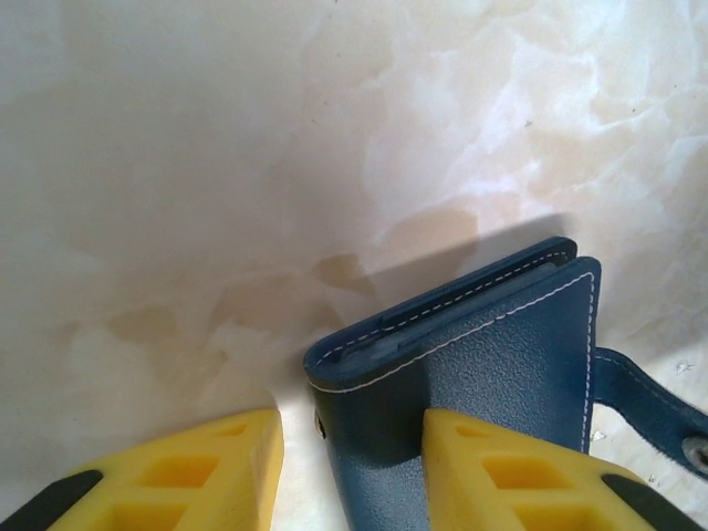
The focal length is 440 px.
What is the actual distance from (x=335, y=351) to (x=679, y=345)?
0.527 ft

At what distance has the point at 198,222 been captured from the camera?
0.230 ft

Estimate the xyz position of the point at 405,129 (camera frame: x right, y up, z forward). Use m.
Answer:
(0.011, 0.026, 0.081)

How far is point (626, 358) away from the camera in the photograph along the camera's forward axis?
117 millimetres

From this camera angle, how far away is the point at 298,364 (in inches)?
3.52

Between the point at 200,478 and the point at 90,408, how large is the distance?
0.073 feet

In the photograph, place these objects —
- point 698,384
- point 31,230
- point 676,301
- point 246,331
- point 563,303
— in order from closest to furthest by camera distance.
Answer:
1. point 31,230
2. point 246,331
3. point 563,303
4. point 676,301
5. point 698,384

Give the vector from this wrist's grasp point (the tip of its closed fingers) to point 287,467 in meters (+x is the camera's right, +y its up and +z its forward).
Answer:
(-0.014, -0.011, 0.005)

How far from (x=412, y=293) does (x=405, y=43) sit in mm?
50

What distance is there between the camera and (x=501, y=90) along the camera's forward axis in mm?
88

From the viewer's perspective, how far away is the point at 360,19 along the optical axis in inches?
2.77

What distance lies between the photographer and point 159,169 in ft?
0.213

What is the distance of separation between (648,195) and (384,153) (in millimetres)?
92

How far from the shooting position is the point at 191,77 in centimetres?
6.2

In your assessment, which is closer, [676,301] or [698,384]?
[676,301]

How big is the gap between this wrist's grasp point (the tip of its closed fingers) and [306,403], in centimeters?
1.1

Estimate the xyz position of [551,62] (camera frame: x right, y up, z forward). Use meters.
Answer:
(0.043, 0.044, 0.091)

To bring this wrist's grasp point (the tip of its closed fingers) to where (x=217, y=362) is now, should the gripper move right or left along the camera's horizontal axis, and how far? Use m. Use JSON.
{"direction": "left", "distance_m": 0.025}

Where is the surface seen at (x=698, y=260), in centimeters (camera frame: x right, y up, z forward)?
(12.6, 0.3, 15.4)

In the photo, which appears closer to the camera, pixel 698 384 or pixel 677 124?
pixel 677 124

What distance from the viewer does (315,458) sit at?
10.2 cm

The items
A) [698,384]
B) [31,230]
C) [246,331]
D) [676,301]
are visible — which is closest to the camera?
[31,230]

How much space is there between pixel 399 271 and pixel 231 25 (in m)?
0.055

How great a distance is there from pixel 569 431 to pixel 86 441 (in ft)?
0.390

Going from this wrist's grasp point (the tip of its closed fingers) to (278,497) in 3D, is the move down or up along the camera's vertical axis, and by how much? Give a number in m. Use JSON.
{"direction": "down", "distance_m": 0.019}

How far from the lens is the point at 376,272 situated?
9.0 cm
